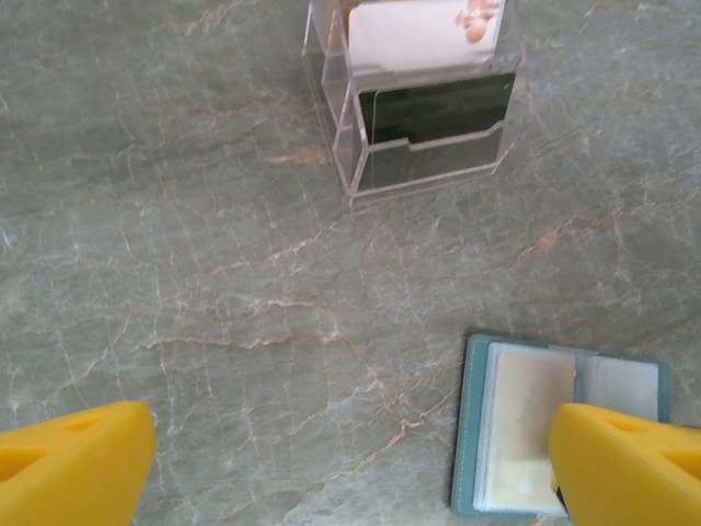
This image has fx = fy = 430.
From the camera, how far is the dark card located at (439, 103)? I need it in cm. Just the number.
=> 21.9
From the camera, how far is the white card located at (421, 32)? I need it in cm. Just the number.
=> 21.4
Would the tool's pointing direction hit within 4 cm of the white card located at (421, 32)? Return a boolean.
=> false
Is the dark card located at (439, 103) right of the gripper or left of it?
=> right
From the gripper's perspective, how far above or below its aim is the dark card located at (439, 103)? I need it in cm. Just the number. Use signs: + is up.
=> +5.0
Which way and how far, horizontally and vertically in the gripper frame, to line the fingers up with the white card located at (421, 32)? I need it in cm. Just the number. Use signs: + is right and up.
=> (+3.4, +8.3)
